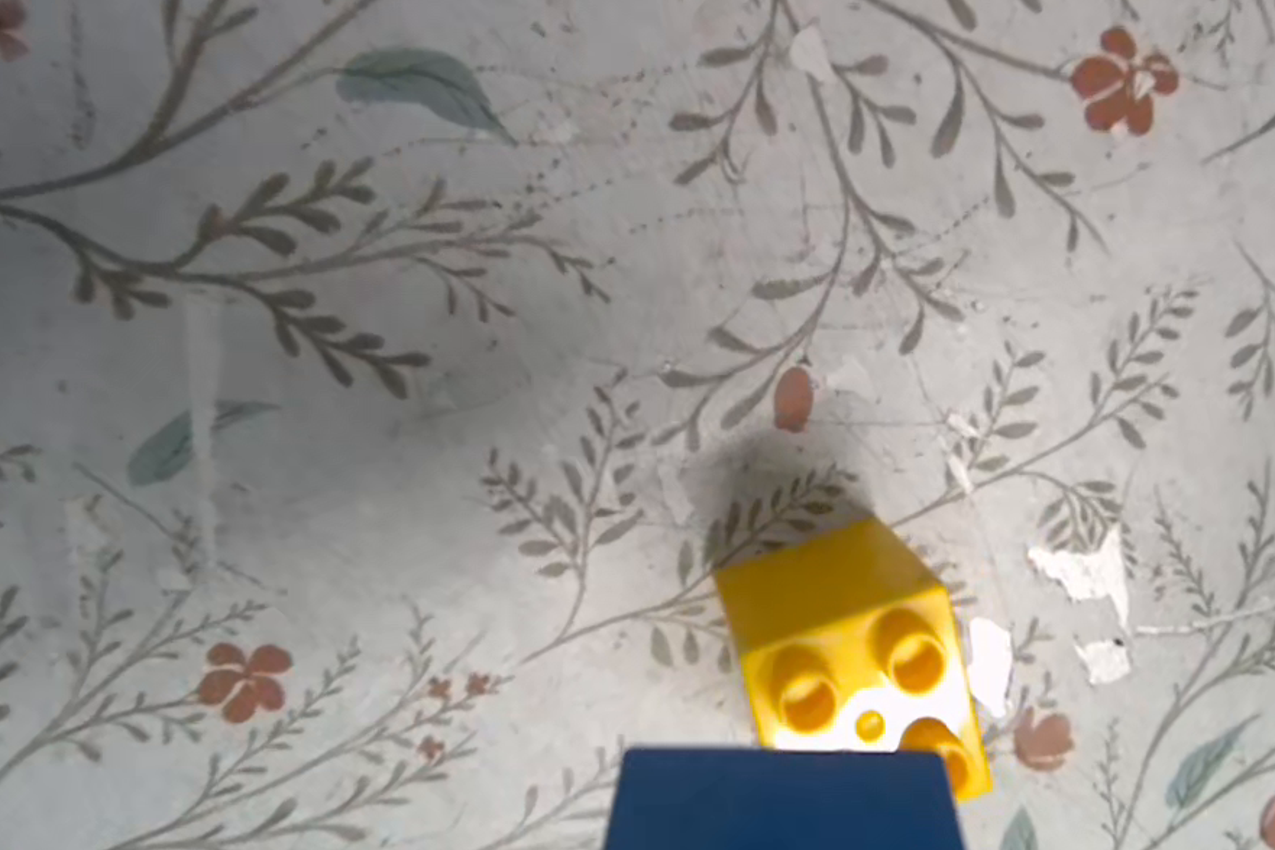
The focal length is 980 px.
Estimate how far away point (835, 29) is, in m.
0.17
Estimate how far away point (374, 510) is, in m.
0.16
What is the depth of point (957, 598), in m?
0.18
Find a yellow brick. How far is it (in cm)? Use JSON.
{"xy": [835, 607], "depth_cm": 14.5}
